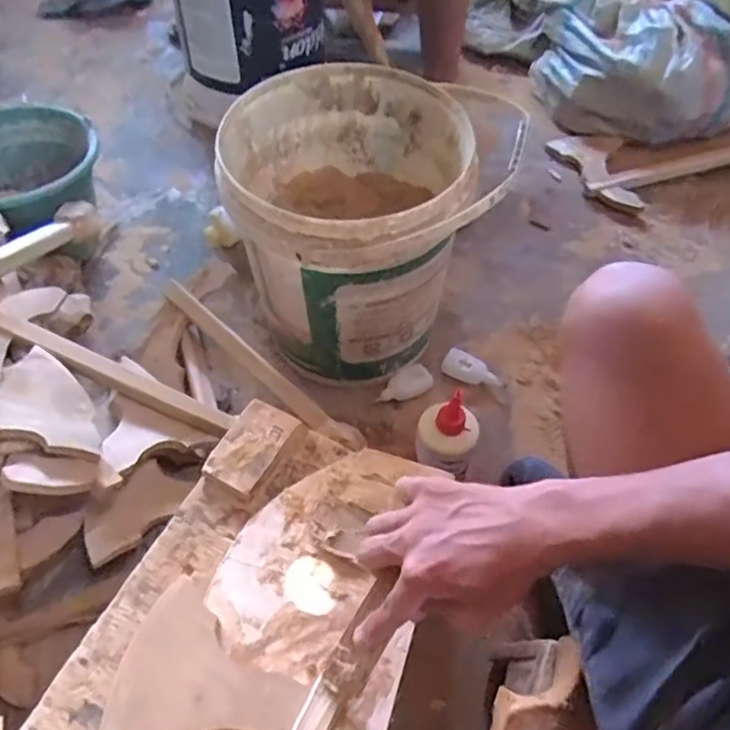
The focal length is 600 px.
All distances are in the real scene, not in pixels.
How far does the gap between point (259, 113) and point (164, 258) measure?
1.192 ft

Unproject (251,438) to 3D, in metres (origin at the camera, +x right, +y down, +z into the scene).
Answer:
(-0.114, 0.073, 0.601)

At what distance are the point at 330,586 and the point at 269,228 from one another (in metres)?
0.364

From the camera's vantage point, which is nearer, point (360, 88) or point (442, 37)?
point (360, 88)

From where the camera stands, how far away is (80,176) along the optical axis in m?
0.869

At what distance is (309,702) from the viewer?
455mm

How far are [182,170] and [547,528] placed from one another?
1037 mm

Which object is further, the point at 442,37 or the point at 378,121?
the point at 442,37

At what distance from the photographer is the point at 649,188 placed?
1.129 m

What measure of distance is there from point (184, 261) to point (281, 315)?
1.089 feet

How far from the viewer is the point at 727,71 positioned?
1065 millimetres

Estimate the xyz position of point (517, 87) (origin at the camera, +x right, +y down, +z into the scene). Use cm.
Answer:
(33.5, -61.1, 132.0)

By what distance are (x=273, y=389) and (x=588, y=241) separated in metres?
0.633

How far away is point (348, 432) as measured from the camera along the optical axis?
2.564ft

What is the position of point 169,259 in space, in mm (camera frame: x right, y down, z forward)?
(-333, -179, 1021)

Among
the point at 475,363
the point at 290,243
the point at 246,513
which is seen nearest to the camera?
the point at 246,513

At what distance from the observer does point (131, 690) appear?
1.520 ft

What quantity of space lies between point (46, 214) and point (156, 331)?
221 millimetres

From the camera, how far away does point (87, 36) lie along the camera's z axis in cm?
139.4

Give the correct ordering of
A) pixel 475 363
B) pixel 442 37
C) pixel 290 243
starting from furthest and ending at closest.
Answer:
pixel 442 37
pixel 475 363
pixel 290 243

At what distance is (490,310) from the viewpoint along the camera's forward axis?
95.0cm

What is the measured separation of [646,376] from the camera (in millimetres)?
425

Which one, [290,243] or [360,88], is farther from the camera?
[360,88]
